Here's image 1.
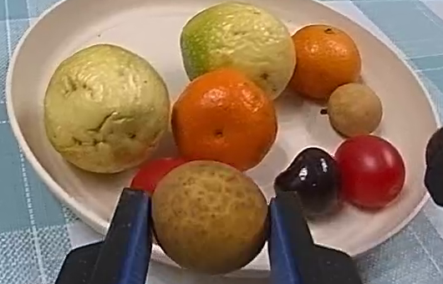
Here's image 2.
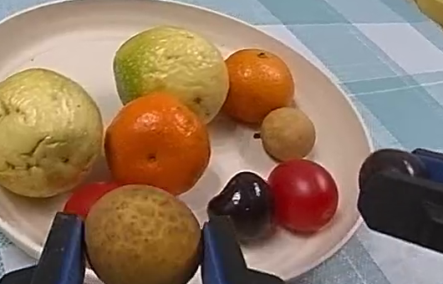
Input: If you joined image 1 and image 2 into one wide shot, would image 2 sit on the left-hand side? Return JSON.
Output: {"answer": "no"}
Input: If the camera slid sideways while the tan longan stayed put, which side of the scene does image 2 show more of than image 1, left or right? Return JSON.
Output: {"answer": "right"}
